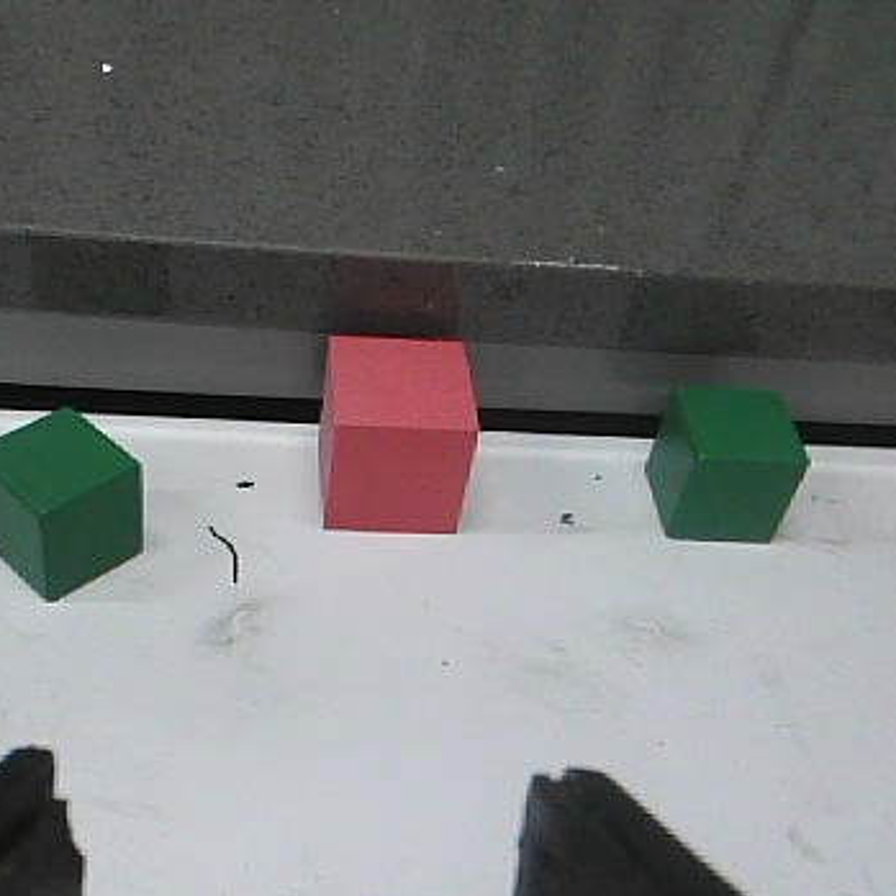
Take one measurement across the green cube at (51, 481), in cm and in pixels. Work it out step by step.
Actual span ≈ 6.5 cm
Edge pixels: (24, 427), (97, 574)
Span in the image = √((97 − 24)² + (574 − 427)²) = 164 px
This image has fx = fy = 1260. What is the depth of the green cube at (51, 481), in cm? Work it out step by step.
Distance from the camera = focal length × actual span / span in the image = 1260 × 6.5 / 164 = 49.9 cm
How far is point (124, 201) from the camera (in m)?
0.540
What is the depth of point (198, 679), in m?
0.481
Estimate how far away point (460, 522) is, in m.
0.556
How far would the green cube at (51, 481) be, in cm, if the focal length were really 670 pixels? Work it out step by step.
Distance from the camera = focal length × actual span / span in the image = 670 × 6.5 / 164 = 26.6 cm
